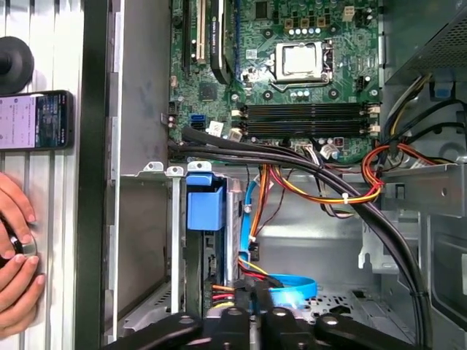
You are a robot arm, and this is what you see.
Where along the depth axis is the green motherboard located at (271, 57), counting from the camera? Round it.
34 cm.
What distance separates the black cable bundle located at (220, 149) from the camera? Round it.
27 cm.
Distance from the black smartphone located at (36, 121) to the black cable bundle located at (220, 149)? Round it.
29 cm.
